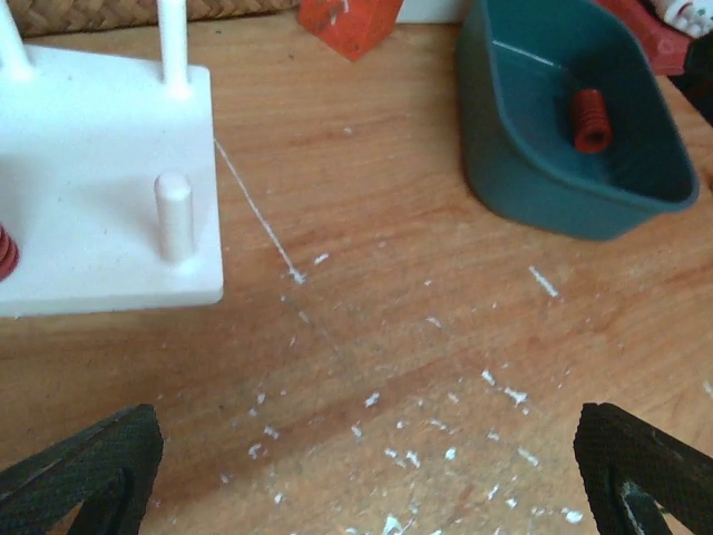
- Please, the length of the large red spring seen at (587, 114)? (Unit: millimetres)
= 60
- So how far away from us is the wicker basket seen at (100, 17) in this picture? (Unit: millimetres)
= 266
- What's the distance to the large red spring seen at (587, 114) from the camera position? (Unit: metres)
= 0.378
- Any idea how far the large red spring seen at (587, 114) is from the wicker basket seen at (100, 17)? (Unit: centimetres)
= 37.7
